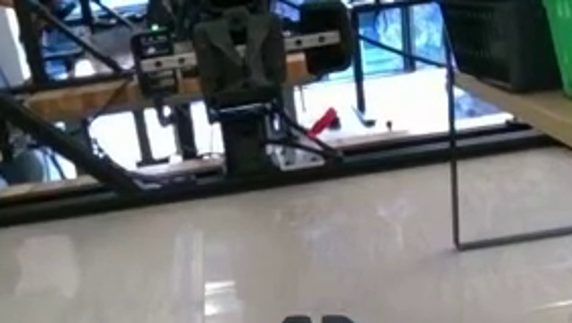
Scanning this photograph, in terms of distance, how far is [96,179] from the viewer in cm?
78.6

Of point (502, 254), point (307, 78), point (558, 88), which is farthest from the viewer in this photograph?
point (307, 78)

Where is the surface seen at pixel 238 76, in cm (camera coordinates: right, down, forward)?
(-4.0, -6.9, 56.2)

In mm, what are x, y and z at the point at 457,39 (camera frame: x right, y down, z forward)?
(119, -84, 479)

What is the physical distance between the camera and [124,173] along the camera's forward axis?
0.77 meters

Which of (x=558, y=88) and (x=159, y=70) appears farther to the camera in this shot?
(x=159, y=70)

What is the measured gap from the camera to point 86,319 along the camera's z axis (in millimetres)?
476

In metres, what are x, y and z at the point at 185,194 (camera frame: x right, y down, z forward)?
(-0.111, 0.037, 0.726)

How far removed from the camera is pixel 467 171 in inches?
26.69

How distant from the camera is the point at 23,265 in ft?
1.97

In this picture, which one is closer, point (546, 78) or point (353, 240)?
point (546, 78)

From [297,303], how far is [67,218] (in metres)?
0.35

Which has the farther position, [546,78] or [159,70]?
[159,70]

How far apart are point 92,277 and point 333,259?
0.20m

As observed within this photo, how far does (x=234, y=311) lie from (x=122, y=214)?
10.97 inches

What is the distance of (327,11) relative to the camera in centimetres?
60.0

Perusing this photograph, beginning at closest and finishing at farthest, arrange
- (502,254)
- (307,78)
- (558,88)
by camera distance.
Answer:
(558,88) < (502,254) < (307,78)

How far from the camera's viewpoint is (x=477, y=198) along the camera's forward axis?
609mm

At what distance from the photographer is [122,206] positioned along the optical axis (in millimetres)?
752

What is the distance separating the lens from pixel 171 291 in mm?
503

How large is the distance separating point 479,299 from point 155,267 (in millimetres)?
269

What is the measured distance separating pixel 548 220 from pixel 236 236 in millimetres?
267

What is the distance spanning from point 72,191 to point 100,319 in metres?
0.34
